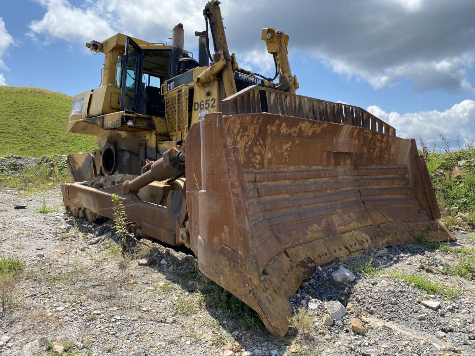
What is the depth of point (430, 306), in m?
2.576
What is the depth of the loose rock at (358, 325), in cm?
229.9
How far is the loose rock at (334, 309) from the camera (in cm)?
246.7
